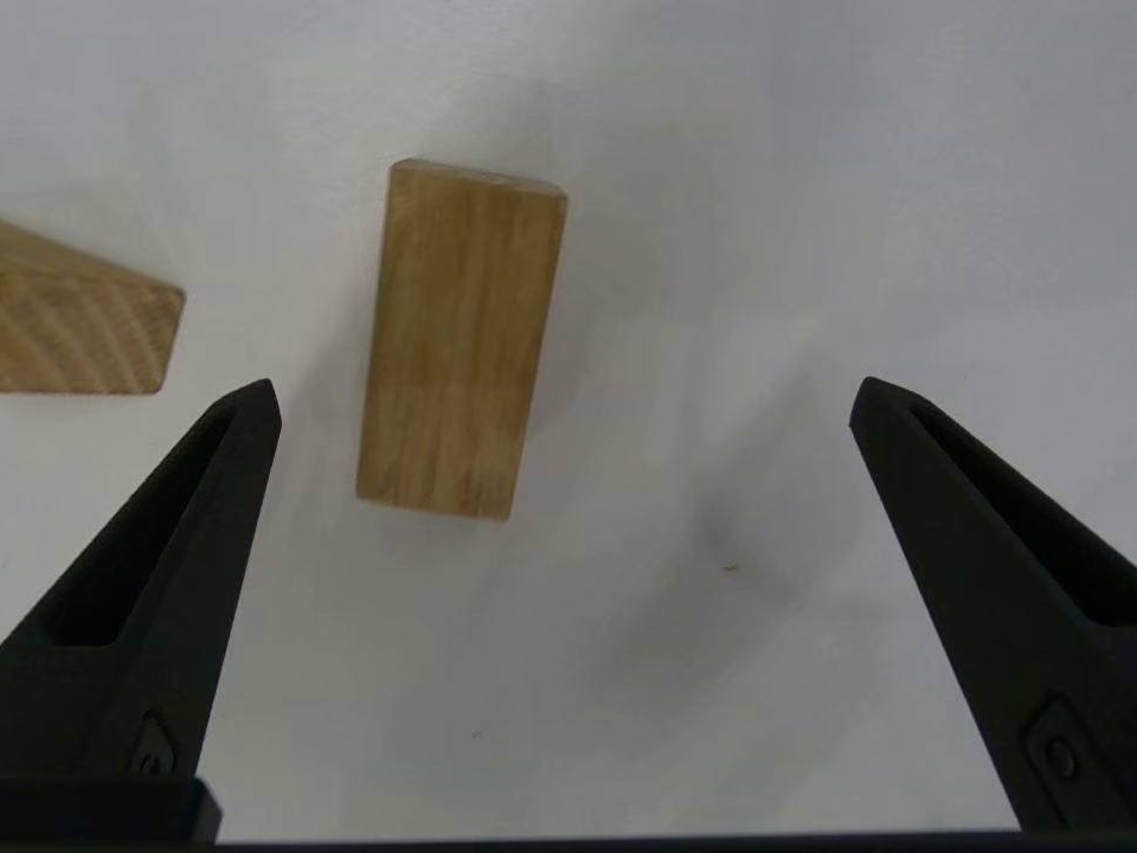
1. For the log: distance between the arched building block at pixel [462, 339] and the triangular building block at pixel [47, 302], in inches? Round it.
3 inches
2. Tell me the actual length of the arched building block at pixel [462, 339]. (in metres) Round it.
I'd put the arched building block at pixel [462, 339] at 0.06 metres.
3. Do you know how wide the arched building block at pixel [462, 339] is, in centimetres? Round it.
I'd say 3 centimetres.
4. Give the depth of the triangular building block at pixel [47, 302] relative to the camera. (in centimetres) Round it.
Approximately 14 centimetres.
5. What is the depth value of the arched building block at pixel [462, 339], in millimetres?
It's 130 millimetres away.
